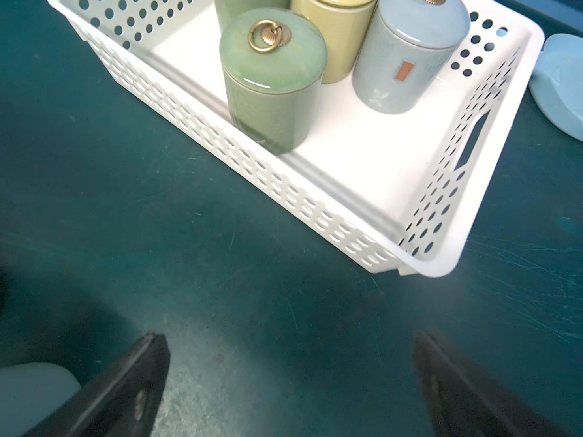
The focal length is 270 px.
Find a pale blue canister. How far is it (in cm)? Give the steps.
Position in the image: (418, 29)
Edges: (371, 20), (439, 69)
Size in the image = sqrt((439 - 371)^2 + (69 - 20)^2) = 84 px
Real size ≈ 7.2 cm
Distance from the camera = focal length * real size / size in the image = 270 * 7.2 / 84 = 23.1 cm
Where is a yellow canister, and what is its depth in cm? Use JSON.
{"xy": [334, 1], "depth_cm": 22.3}
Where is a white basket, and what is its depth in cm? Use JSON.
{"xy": [377, 182], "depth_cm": 27.0}
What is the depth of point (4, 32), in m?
0.286
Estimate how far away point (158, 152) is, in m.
0.256
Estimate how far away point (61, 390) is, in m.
0.166
